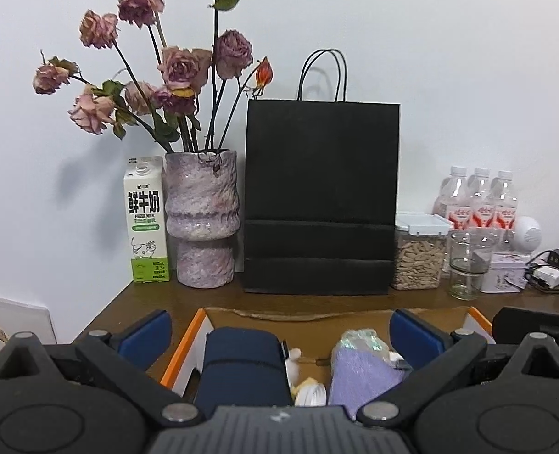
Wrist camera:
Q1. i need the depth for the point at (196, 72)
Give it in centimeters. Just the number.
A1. 43.8

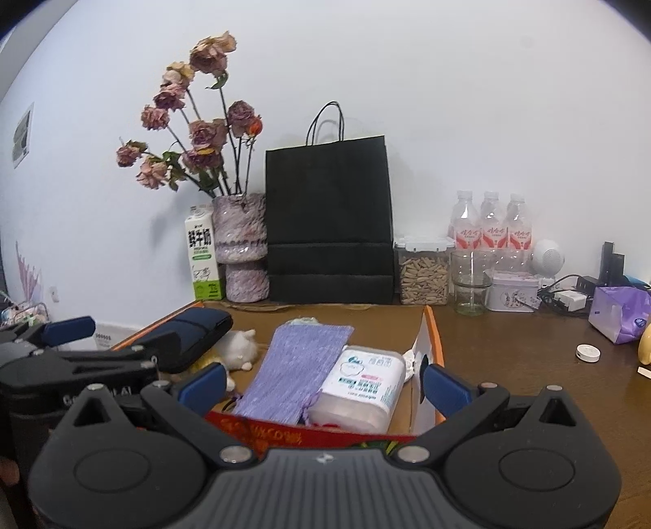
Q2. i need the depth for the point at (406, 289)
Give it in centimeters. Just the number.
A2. 58.6

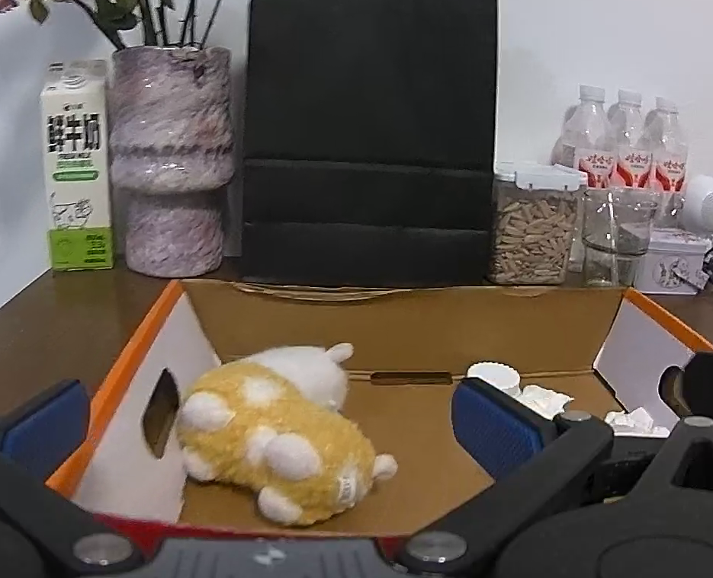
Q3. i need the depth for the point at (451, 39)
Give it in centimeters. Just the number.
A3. 53.1

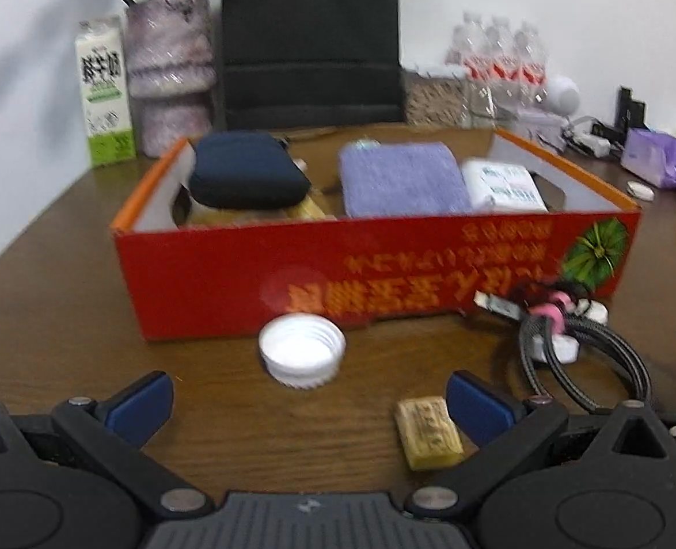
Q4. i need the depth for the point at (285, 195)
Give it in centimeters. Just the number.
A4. 24.6

